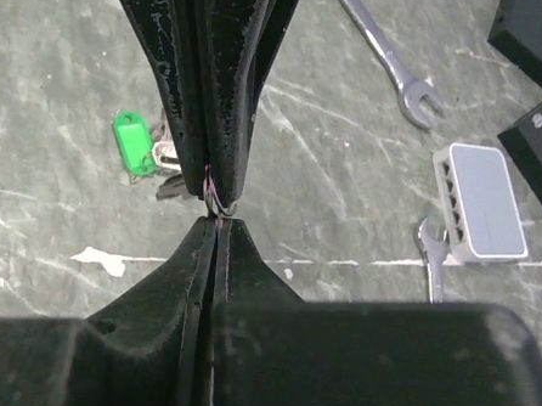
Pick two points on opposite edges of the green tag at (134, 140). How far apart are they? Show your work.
Physical span ≈ 4.8 cm
Opposite edges: (125, 111), (145, 175)
Span in the image = √((145 - 125)² + (175 - 111)²) = 67 px
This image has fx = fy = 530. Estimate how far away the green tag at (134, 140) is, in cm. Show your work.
Distance from the camera = focal length · physical span / span in the image = 530 · 4.8 / 67 = 38.0 cm
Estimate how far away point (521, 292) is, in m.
0.475
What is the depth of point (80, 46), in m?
0.378
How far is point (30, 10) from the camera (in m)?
0.372
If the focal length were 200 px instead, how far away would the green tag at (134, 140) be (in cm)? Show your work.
Distance from the camera = focal length · physical span / span in the image = 200 · 4.8 / 67 = 14.3 cm
